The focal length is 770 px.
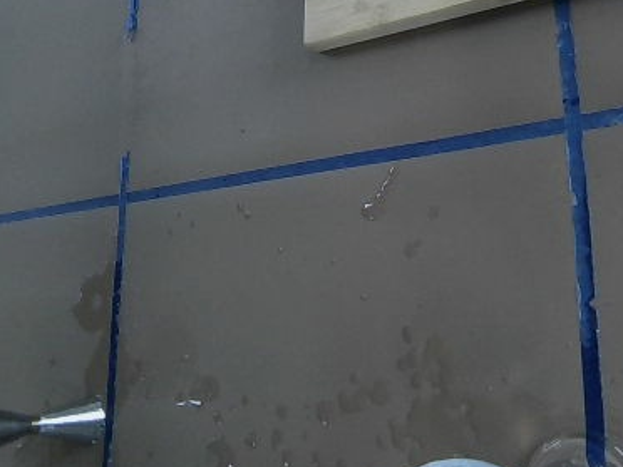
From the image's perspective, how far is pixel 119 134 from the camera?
698 mm

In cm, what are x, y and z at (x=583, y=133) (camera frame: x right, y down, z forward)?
(15.6, -5.7, 43.3)

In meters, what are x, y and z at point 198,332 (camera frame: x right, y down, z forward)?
(-0.086, 0.075, 0.608)

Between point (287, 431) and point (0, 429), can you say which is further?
point (0, 429)

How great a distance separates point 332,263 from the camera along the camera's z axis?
53.5 cm

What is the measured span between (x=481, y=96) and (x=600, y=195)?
0.327 ft

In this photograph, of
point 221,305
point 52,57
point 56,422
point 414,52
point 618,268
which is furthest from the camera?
point 52,57

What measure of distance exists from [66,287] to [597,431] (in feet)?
1.59

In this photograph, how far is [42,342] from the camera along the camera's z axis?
73.0 cm

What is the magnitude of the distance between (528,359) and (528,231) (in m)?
0.07

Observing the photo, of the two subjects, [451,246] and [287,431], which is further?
[287,431]

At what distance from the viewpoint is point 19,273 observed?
769mm

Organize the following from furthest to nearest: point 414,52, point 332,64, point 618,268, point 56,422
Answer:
point 56,422 → point 332,64 → point 414,52 → point 618,268

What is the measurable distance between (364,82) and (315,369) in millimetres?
199

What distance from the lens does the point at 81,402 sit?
26.98 inches

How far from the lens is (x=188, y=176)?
0.64 m

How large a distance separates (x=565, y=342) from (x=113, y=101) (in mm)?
465

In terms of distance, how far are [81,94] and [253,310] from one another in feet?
1.01

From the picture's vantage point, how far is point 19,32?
32.56 inches

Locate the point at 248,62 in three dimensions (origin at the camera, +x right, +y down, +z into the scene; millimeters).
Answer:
(-50, -135, 608)

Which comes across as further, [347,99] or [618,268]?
[347,99]

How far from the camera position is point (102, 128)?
0.71 meters

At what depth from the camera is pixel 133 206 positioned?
0.67 metres
